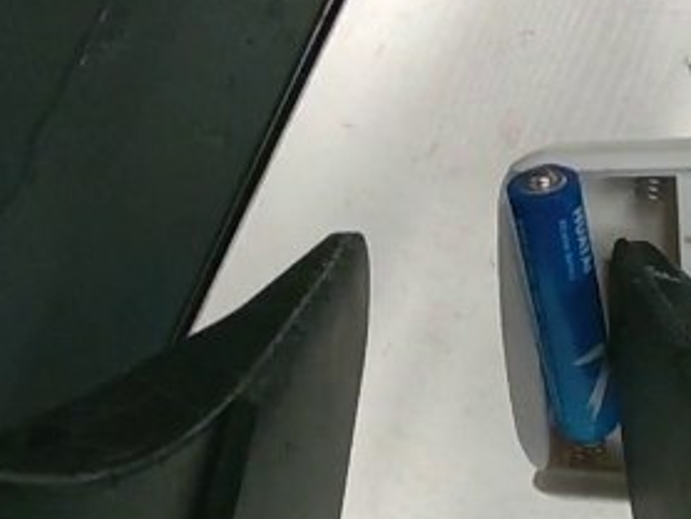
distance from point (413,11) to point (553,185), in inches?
Approximately 8 in.
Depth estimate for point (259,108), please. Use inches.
Roughly 13 in.
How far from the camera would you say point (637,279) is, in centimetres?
It's about 12 cm away.
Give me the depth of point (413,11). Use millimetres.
Roughly 315 mm.
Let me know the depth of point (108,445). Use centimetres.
Somewhere near 8 cm.
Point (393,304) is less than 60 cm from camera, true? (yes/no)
Yes
